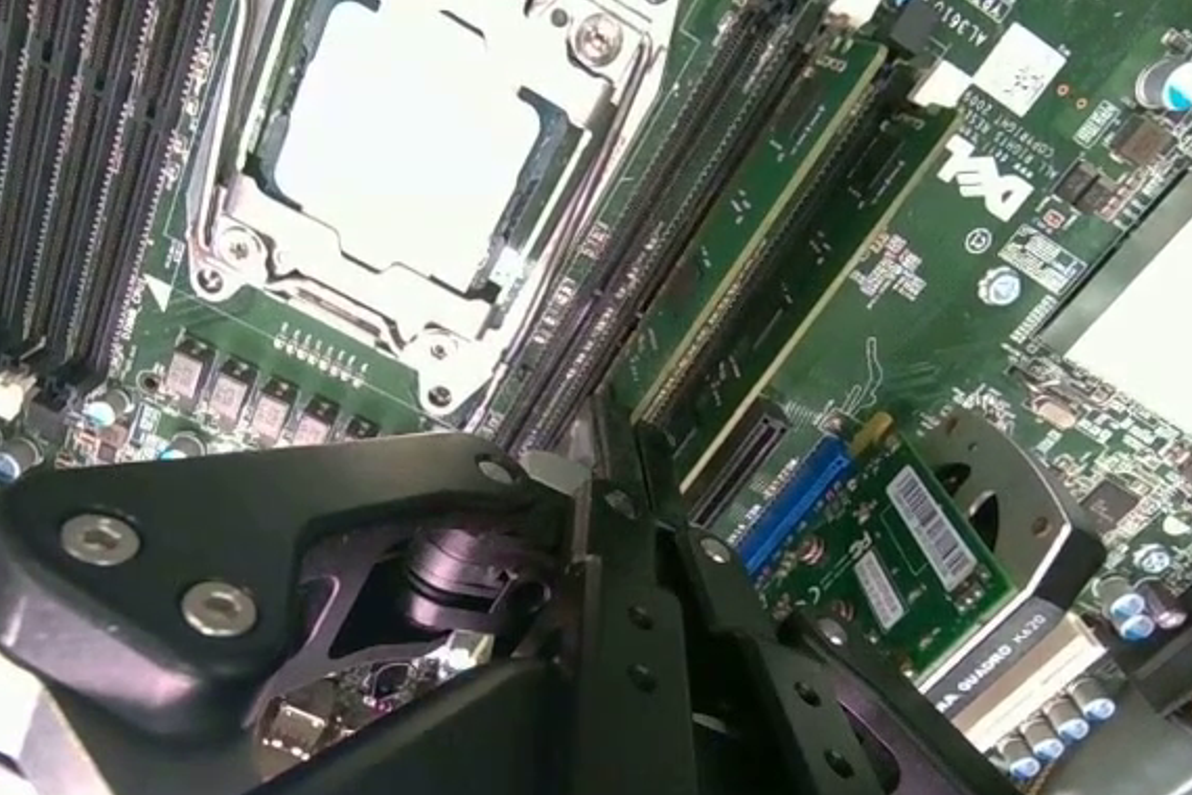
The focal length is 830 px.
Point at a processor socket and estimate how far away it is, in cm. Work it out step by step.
Pixel: (417, 183)
Opposite edges: (268, 57), (586, 222)
Apparent size = √((586 − 268)² + (222 − 57)²) = 358 px
True size ≈ 6.7 cm
Depth = focal length × true size ÷ apparent size = 830 × 6.7 ÷ 358 = 15.5 cm
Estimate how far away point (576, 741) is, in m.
0.07
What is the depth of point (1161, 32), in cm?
15.0
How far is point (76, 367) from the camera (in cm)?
19.0
